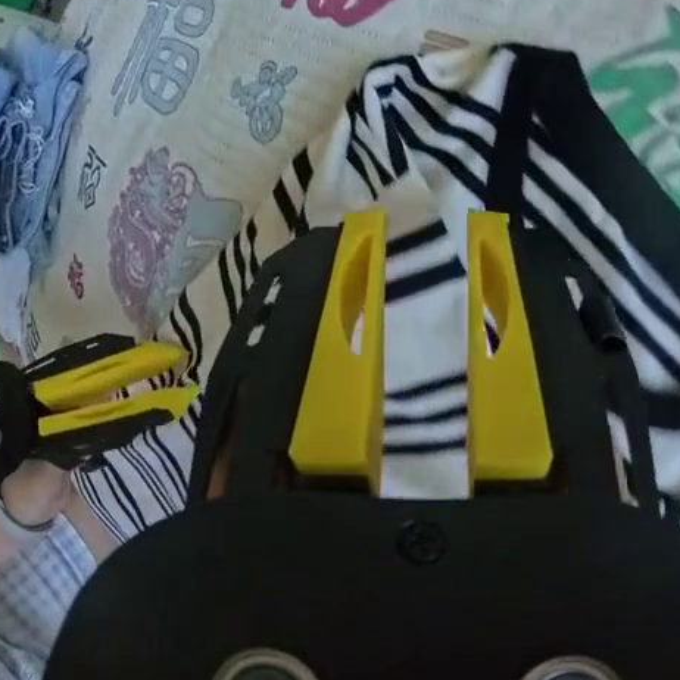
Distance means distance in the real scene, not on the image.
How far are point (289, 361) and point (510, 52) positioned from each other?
6.94 inches

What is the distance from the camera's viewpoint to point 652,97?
0.124m

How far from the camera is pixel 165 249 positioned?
318 mm

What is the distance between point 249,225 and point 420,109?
13.1cm

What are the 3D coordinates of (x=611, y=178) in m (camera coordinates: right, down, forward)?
(0.117, -0.065, 0.144)

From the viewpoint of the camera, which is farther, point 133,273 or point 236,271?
point 133,273

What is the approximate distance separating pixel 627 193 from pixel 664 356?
0.076 m

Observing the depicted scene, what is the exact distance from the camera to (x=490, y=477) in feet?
0.209

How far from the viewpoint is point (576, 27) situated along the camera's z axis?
13.3cm

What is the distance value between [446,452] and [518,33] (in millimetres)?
218

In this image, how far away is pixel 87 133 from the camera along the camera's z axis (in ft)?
1.243

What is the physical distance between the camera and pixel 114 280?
1.226 feet

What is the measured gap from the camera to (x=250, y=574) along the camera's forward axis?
5.3 centimetres

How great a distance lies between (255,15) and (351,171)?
0.155 metres

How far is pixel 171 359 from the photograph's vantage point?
306 millimetres

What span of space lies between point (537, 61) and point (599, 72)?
0.030m

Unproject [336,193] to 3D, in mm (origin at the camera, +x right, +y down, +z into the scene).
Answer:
(-3, -77, 214)

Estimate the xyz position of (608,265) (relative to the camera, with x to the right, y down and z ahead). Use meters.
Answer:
(0.116, -0.027, 0.154)

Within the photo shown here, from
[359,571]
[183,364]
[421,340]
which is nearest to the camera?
[359,571]

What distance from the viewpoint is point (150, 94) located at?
309 millimetres

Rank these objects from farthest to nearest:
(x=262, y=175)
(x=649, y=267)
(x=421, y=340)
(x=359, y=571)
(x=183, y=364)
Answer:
1. (x=183, y=364)
2. (x=262, y=175)
3. (x=421, y=340)
4. (x=649, y=267)
5. (x=359, y=571)

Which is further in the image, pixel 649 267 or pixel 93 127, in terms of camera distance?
pixel 93 127

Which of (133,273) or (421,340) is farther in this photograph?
(133,273)
